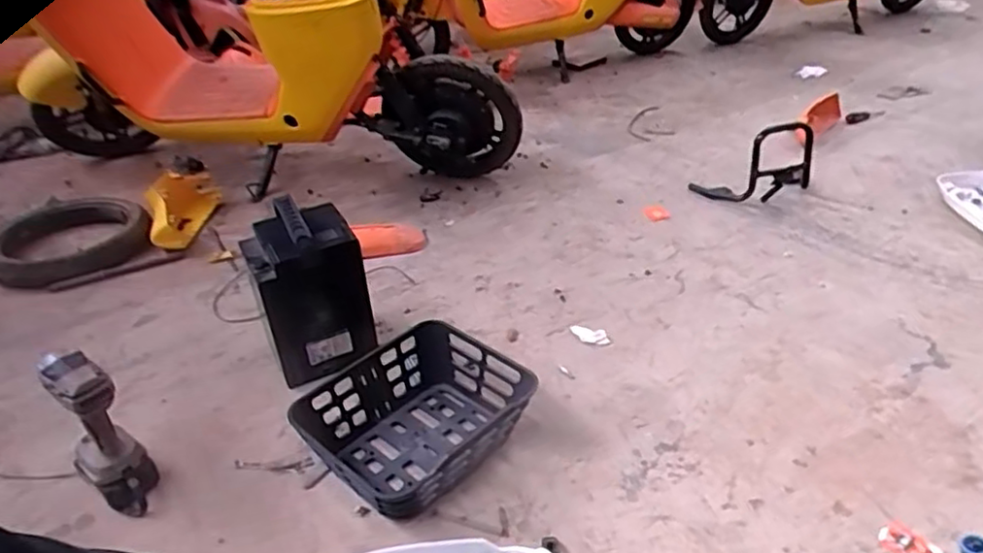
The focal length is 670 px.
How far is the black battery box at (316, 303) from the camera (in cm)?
113.0
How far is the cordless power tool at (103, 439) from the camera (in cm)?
93.0
